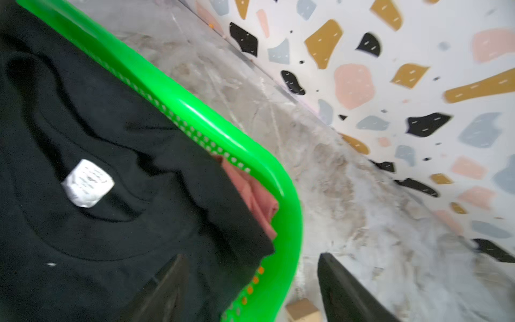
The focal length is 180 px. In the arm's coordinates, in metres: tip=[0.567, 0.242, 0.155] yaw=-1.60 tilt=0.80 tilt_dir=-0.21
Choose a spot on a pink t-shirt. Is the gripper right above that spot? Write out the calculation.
Pink t-shirt: at (259, 200)
Spot straight below the gripper: (234, 241)
Offset right in the image: about 0.009 m
Offset up in the image: about 0.033 m
Image right, in the arm's axes = (cos(yaw), sin(yaw)) = (cos(-1.60), sin(-1.60)) = (-0.029, -1.000)
Image up, in the arm's axes = (-sin(yaw), cos(yaw)) = (1.000, -0.029)
Move = offset right * image right + offset up * image up = 0.009 * (-0.029, -1.000) + 0.033 * (1.000, -0.029) = (0.033, -0.010) m
Target = tip + move = (0.567, 0.242) + (0.033, -0.010) = (0.600, 0.232) m
Length of the move = sqrt(0.033^2 + (-0.010)^2) = 0.034 m
Lined up (within 0.02 m)? 0.034 >= 0.02, so no
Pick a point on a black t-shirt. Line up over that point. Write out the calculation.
Black t-shirt: at (110, 140)
Spot straight below the gripper: (234, 241)
Offset right in the image: about -0.105 m
Offset up in the image: about 0.073 m
Image right, in the arm's axes = (cos(yaw), sin(yaw)) = (cos(-1.60), sin(-1.60)) = (-0.029, -1.000)
Image up, in the arm's axes = (-sin(yaw), cos(yaw)) = (1.000, -0.029)
Move = offset right * image right + offset up * image up = -0.105 * (-0.029, -1.000) + 0.073 * (1.000, -0.029) = (0.076, 0.103) m
Target = tip + move = (0.567, 0.242) + (0.076, 0.103) = (0.643, 0.345) m
Length of the move = sqrt(0.076^2 + 0.103^2) = 0.128 m
Lined up to begin with (within 0.02 m)? 0.128 >= 0.02, so no
